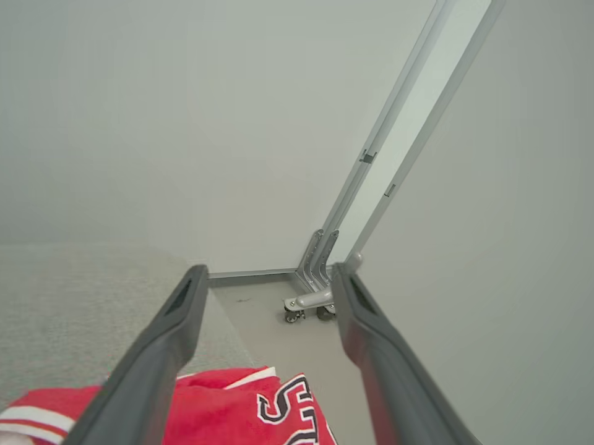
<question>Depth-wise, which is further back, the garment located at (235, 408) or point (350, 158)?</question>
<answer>point (350, 158)</answer>
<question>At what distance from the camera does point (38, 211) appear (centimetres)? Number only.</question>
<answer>51.0</answer>
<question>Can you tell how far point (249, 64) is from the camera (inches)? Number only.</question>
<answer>22.9</answer>
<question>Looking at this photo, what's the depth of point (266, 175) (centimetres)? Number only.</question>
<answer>73.6</answer>
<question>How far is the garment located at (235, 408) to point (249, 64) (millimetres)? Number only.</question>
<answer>570</answer>
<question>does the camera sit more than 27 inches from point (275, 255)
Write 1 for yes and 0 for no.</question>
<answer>1</answer>
